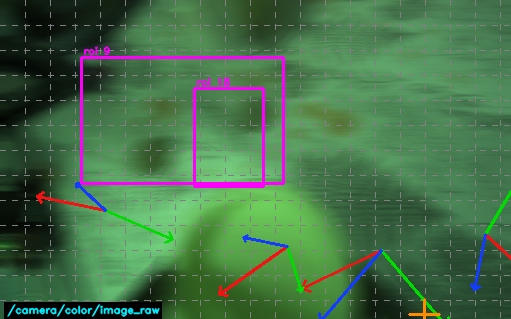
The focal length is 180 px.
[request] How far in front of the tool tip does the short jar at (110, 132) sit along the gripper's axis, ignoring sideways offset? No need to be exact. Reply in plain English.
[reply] The gripper's remaining advance to be level with the short jar at (110, 132) is 13 cm.
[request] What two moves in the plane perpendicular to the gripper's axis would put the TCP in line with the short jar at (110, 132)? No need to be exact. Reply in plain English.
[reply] The sideways and vertical offset from the gripper's axis to the short jar at (110, 132) is 17 cm to the left and 2 cm up.
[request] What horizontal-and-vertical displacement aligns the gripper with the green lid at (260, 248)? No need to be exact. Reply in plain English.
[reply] For the TCP to aim directly at the green lid at (260, 248), the required in-plane correction is 0 cm to the right and 2 cm up.
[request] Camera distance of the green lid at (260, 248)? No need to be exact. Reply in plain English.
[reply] The green lid at (260, 248) sits 8 cm from the camera.
